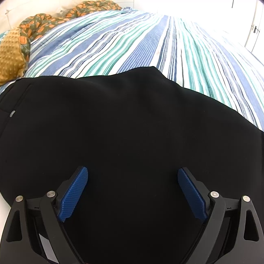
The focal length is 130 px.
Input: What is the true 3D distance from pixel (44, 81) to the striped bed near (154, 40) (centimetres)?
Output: Pixel (44, 81) and the striped bed near (154, 40) are 33.4 centimetres apart.
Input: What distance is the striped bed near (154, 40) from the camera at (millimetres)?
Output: The striped bed near (154, 40) is at a depth of 309 millimetres.
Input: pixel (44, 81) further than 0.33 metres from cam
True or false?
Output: False
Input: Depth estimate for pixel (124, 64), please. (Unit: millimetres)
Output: The camera is separated from pixel (124, 64) by 230 millimetres.
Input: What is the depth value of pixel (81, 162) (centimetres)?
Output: The camera is separated from pixel (81, 162) by 11.1 centimetres.
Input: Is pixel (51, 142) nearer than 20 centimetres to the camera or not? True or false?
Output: True
